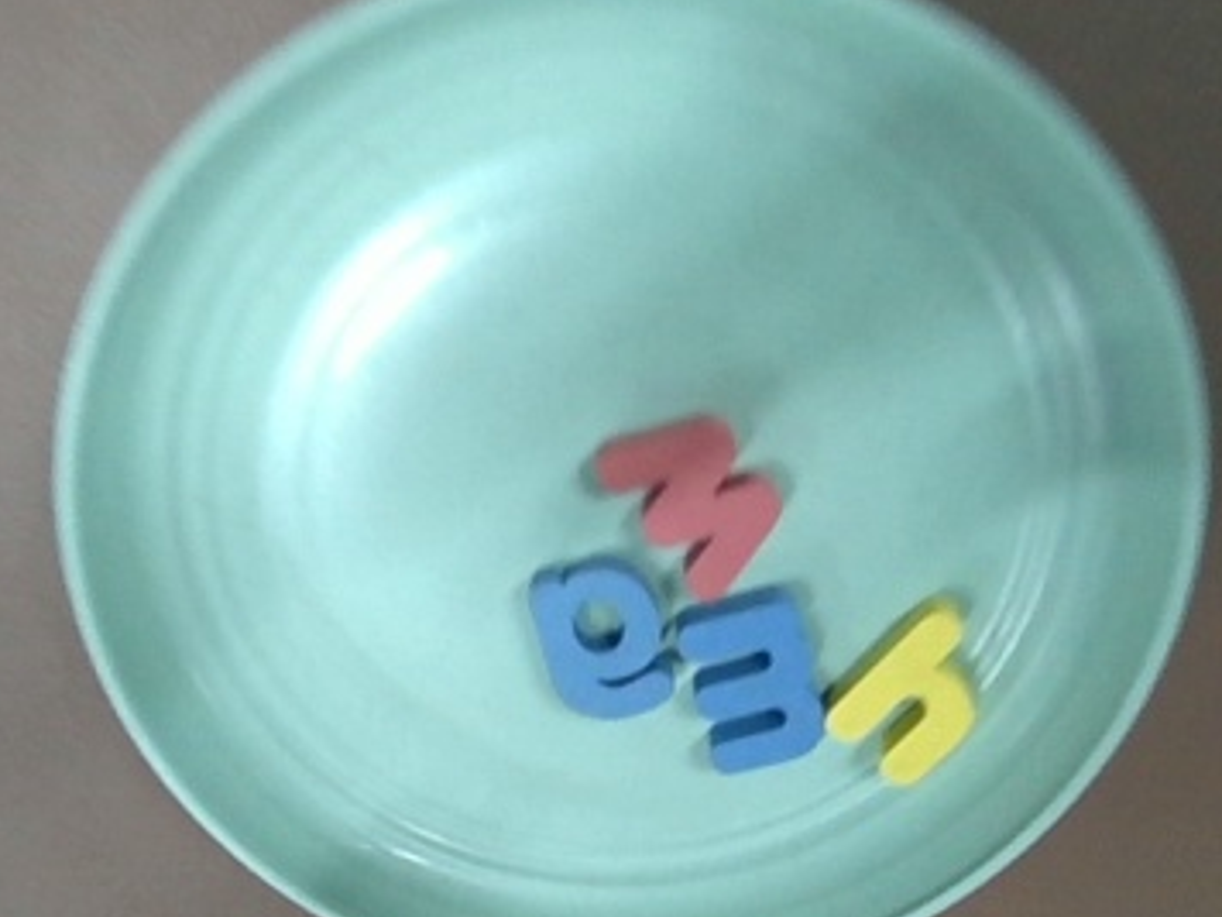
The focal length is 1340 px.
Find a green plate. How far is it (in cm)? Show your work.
Pixel: (571, 194)
Opposite edges: (238, 856), (1024, 70)
Size in the image = sqrt((1024 - 238)^2 + (856 - 70)^2) = 1112 px
Real size: about 19.8 cm
Depth = focal length * real size / size in the image = 1340 * 19.8 / 1112 = 23.9 cm
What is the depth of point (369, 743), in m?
0.276
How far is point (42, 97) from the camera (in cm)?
23.2
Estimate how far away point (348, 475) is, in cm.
25.5
